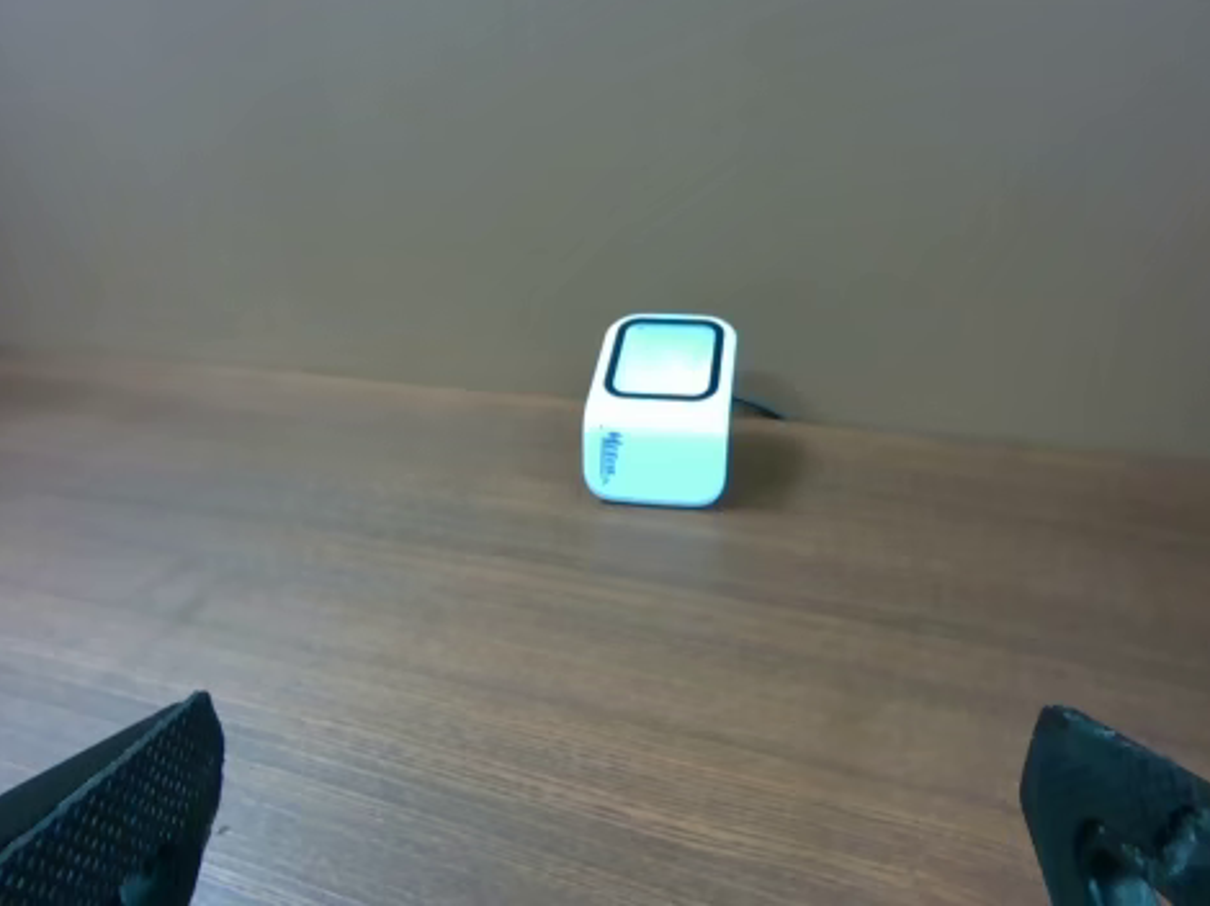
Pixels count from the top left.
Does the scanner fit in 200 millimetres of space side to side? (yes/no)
yes
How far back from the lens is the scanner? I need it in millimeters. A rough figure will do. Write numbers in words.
five hundred twelve millimetres
